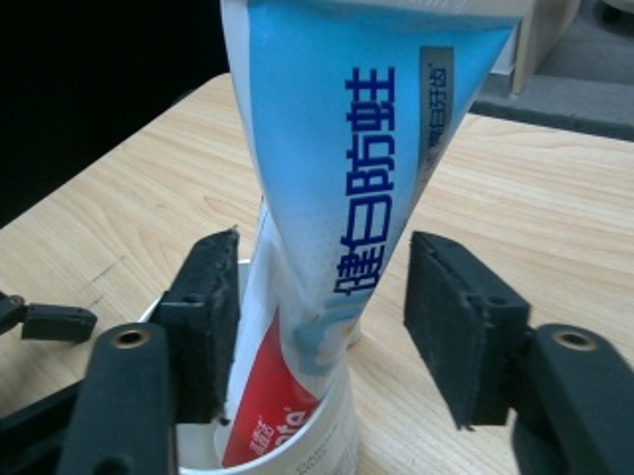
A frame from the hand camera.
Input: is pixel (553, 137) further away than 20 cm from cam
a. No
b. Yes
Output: b
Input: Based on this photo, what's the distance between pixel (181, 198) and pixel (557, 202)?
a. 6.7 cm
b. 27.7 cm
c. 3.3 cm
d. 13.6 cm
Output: b
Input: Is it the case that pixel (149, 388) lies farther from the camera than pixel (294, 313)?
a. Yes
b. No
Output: b
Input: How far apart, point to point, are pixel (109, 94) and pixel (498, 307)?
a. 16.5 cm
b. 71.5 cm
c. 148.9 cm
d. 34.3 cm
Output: c
